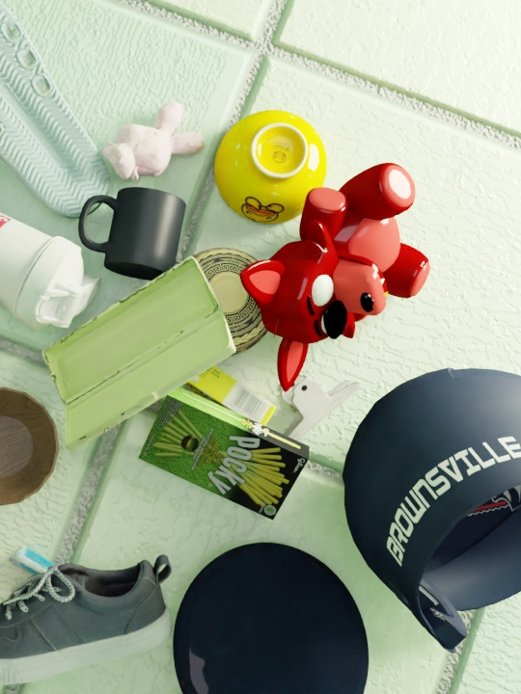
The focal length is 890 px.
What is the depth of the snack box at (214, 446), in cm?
87.3
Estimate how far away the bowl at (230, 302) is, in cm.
89.4
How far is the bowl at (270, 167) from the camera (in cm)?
90.9
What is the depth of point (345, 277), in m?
0.795
